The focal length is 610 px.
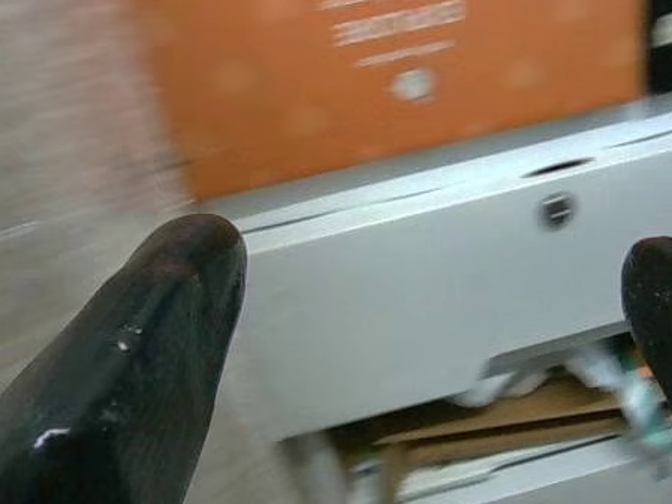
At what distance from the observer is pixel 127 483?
0.066 metres

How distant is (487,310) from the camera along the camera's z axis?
406mm

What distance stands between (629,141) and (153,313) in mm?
363

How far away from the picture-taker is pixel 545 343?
1.402ft

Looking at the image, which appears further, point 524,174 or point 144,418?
point 524,174

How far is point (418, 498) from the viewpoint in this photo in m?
0.512

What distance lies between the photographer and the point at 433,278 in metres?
0.390

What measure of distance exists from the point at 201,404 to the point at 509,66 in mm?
301

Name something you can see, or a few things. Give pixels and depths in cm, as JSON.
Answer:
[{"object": "orange box", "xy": [395, 29], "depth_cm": 31.7}]

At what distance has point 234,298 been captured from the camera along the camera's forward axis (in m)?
0.101

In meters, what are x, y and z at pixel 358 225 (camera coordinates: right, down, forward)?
(0.014, -0.016, 0.366)

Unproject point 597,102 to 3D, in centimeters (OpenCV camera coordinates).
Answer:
(15.8, -9.0, 34.9)

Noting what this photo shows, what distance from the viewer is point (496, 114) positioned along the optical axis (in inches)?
13.71

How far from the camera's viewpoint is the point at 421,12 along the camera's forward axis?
0.314 metres

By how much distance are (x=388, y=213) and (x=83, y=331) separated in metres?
0.307

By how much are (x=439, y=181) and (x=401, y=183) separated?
2.3cm

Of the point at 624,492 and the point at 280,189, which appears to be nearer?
the point at 280,189

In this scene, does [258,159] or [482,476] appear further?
[482,476]
